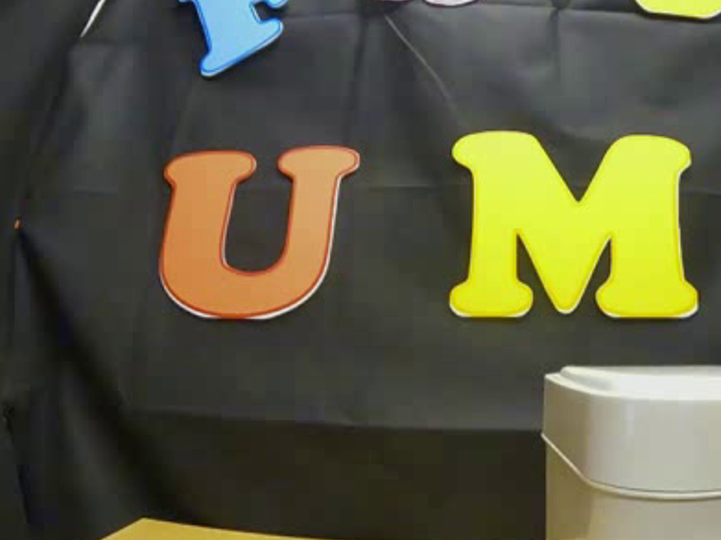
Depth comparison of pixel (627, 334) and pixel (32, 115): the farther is pixel (32, 115).
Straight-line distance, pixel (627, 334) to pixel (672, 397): 0.57 m.
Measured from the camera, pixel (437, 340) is 0.74 m away.
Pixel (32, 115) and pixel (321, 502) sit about 0.83 m from each other.
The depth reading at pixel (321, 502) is 0.71 m.
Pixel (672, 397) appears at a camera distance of 0.19 m.
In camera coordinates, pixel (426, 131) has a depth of 0.82 m.
